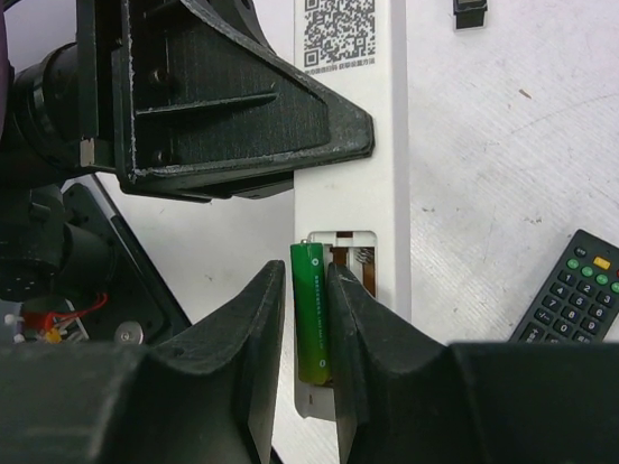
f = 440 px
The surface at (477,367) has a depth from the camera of 3.3 cm.
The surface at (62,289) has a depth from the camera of 38.3 cm.
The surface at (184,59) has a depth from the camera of 15.9 cm.
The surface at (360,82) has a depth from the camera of 13.7 cm.
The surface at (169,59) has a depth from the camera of 16.2 cm.
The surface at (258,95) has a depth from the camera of 14.4 cm.
